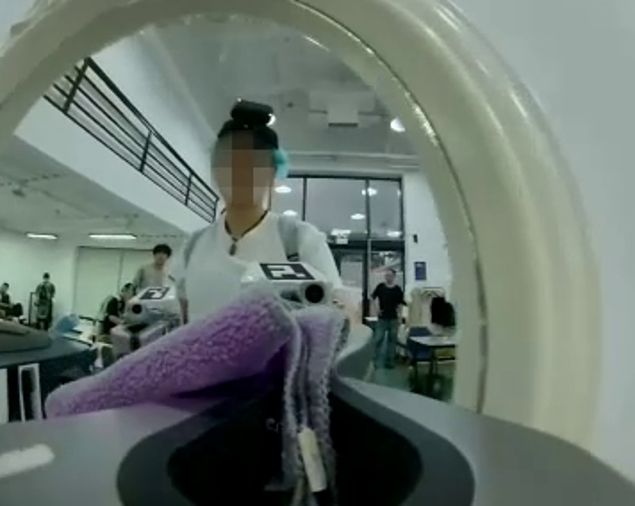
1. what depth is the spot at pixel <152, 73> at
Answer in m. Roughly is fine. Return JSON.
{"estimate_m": 3.3}
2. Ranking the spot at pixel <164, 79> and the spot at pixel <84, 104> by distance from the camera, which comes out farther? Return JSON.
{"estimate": "spot at pixel <164, 79>"}
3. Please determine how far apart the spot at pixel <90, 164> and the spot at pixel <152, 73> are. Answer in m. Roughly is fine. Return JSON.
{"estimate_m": 2.0}
